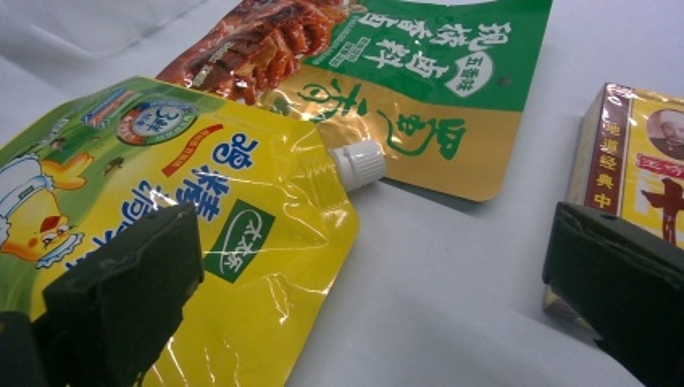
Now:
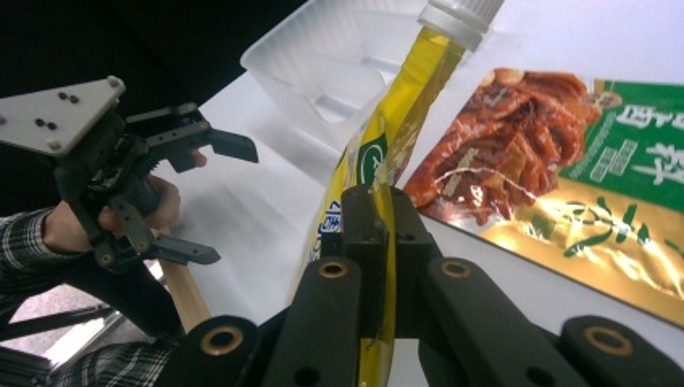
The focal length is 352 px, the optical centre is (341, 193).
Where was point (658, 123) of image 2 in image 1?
[388, 24]
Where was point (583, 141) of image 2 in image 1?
[329, 36]
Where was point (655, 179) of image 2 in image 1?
[378, 65]
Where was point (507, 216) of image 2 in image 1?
[251, 101]
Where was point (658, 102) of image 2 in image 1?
[391, 11]
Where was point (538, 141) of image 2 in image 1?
[291, 35]
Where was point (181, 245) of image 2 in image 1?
moved
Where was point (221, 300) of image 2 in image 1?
out of view
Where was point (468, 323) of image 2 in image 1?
on the gripper
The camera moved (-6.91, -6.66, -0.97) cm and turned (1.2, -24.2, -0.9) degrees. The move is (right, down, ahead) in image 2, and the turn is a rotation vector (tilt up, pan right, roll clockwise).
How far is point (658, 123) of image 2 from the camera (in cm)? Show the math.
In image 1: (388, 24)
Lens distortion: small
Without the rotation = (388, 24) rotated by (-1.2, 24.2, 0.9) degrees = (561, 8)
Shift in y = 8 - 123 = -115 px
Pixels from centre = 8 - 193 = -185 px
Depth = (focal length · move down - pixels from centre · move ahead) / shift = (352 · (-6.66) - (-185) · (-0.97)) / (-115) = (-2344.32 - 179.45) / (-115) = -2523.77 / (-115) = 21.9 cm
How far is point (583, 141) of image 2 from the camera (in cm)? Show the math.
In image 1: (329, 36)
Lens distortion: small
Without the rotation = (329, 36) rotated by (-1.2, 24.2, 0.9) degrees = (487, 34)
Shift in y = 34 - 141 = -107 px
Pixels from centre = 34 - 193 = -159 px
Depth = (focal length · move down - pixels from centre · move ahead) / shift = (352 · (-6.66) - (-159) · (-0.97)) / (-107) = (-2344.32 - 154.23) / (-107) = -2498.55 / (-107) = 23.4 cm
